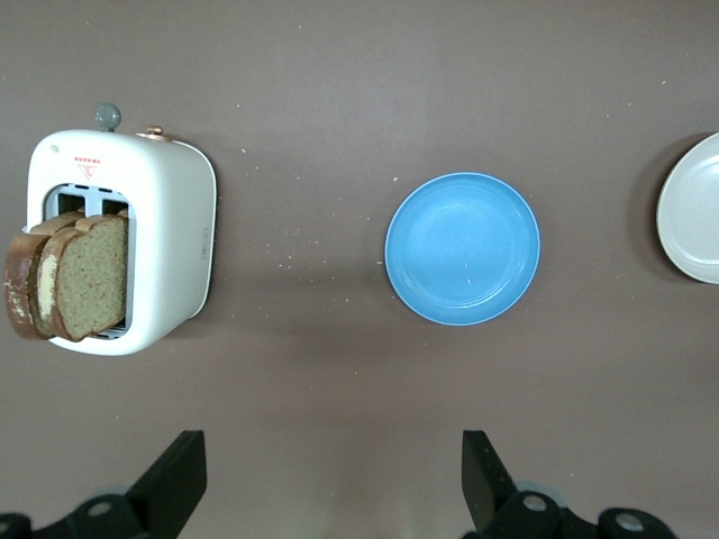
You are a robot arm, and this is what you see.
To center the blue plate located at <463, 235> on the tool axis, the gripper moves 14.1cm right and 7.7cm up.
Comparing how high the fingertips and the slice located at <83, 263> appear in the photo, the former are lower.
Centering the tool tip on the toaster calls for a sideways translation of 18.9cm left.
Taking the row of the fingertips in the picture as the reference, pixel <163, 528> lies below it.
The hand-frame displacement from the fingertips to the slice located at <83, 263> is 23.5cm left, 5.3cm up and 21.9cm forward.
